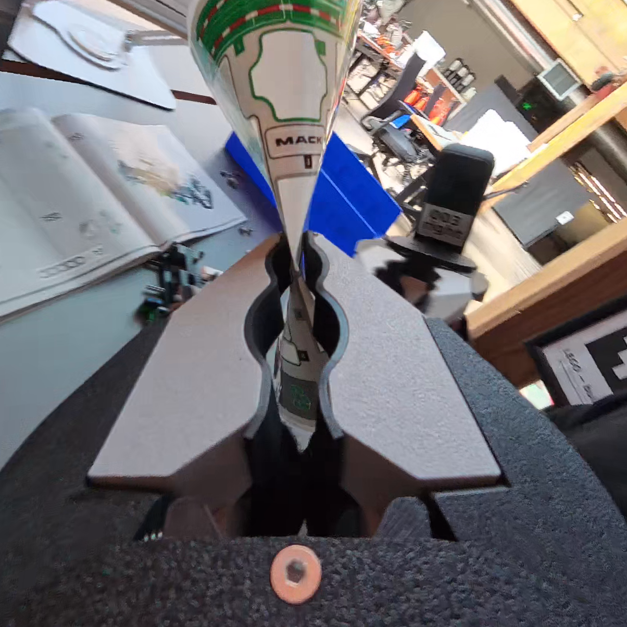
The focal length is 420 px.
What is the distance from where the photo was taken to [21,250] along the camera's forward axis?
315 millimetres

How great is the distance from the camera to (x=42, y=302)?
0.309 metres

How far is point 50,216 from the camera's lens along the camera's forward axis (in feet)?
1.122

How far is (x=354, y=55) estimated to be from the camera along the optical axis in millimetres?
4771

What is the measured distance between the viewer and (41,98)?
16.70 inches

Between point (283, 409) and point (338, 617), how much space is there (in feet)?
0.366

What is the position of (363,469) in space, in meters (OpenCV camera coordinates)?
(0.008, 0.025, 0.072)

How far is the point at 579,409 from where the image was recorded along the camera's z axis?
1.512 ft

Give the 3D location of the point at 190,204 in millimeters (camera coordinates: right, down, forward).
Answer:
(-150, -134, 497)

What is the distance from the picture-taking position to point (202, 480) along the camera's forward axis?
6.7cm

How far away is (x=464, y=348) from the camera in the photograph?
0.296 ft

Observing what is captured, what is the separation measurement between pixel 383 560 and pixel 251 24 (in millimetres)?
125

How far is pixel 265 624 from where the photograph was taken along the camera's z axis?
0.158ft

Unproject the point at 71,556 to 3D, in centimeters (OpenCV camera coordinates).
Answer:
(-3.2, 3.1, 5.6)

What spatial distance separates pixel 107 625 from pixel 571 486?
0.065m

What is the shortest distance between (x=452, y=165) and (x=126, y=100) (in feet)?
1.486

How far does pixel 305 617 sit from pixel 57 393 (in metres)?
0.295
